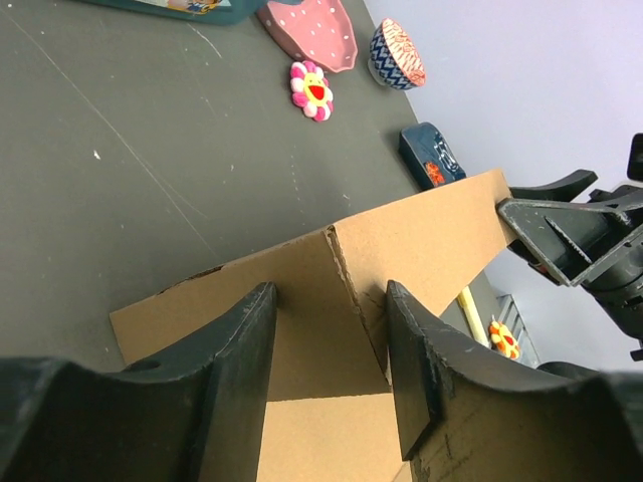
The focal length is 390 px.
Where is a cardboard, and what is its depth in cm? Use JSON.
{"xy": [332, 427], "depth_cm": 34.2}
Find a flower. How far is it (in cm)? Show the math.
Position in the image: (308, 84)
Edge pixels: (307, 61), (315, 121)
Size in the image = √((315 - 307)² + (121 - 61)²) = 61 px
True size ≈ 7.1 cm
Distance = focal length · true size / size in the image = 390 · 7.1 / 61 = 45.4 cm
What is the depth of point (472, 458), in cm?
6.2
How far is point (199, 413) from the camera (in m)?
0.07
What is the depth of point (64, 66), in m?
0.27
